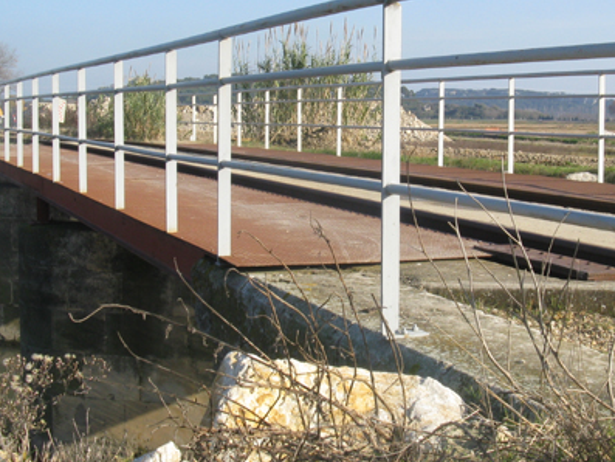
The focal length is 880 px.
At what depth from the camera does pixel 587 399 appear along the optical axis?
2.35 metres

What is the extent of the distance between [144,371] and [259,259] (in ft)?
20.2

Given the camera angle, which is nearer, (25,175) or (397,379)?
(397,379)

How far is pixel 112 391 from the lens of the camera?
10535 millimetres

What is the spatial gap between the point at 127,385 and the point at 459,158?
18.9ft

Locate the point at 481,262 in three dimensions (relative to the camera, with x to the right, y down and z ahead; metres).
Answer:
(0.92, 0.17, 4.62)

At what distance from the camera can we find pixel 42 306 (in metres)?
11.0

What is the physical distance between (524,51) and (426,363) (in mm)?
1141

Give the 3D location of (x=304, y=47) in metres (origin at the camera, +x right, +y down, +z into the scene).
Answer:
(-0.07, -4.35, 20.80)

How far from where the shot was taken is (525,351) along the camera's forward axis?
308 cm

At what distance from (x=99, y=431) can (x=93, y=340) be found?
1.12m

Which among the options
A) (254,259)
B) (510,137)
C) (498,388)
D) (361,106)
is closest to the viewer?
(498,388)

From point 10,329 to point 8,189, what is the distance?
2791 mm

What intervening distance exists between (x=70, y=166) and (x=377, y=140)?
8947 millimetres

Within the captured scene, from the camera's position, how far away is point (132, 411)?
10.5 m

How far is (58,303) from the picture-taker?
10.8 m

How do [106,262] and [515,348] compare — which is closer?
[515,348]

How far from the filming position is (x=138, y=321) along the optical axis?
999cm

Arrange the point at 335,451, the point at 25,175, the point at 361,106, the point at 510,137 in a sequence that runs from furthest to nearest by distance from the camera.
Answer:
the point at 361,106 > the point at 25,175 > the point at 510,137 > the point at 335,451

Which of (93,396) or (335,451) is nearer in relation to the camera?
(335,451)

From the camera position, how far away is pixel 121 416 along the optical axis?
34.1ft

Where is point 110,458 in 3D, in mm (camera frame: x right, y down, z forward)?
(-635, 737, 2969)

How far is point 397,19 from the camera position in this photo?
10.6ft
